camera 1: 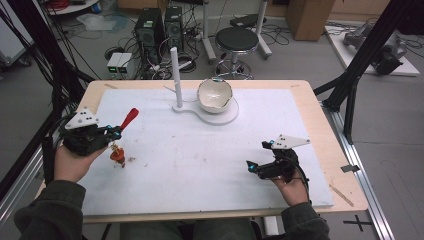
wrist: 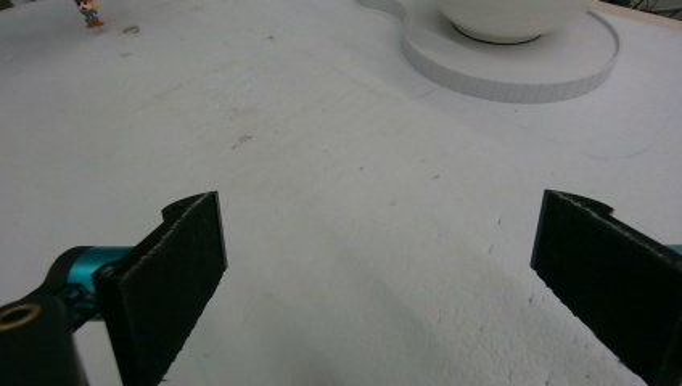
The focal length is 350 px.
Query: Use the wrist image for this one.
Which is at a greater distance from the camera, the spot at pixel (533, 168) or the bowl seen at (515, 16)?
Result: I think the bowl seen at (515, 16).
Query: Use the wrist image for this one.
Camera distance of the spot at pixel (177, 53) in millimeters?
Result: Roughly 318 mm.
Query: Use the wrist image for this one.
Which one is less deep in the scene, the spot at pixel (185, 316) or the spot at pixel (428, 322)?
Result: The spot at pixel (185, 316) is in front.
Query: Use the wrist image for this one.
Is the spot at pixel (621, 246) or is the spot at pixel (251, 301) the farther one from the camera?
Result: Farther: the spot at pixel (251, 301)
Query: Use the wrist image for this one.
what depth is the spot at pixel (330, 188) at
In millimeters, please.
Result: 199 mm, roughly.
